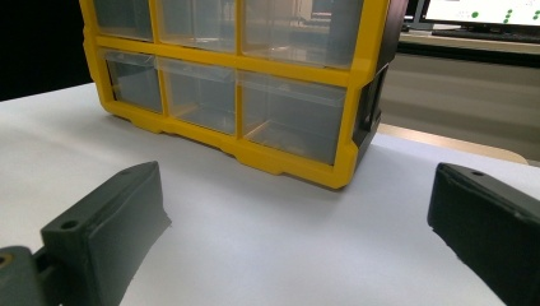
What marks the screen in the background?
Small green dots
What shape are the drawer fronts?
The drawer fronts are rectangular.
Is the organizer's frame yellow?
Yes, it's yellow.
How far is the point at (x=392, y=41) from where the picture was taken?
The point at (x=392, y=41) sits about 28.2 cm away.
Compute the depth of the monitor at (x=483, y=13) in camera coordinates.
It's about 136.8 cm away.
camera to the point at (x=345, y=218) distance pls
25.2 cm.
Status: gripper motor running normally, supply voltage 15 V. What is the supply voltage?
The supply voltage is 15 V.
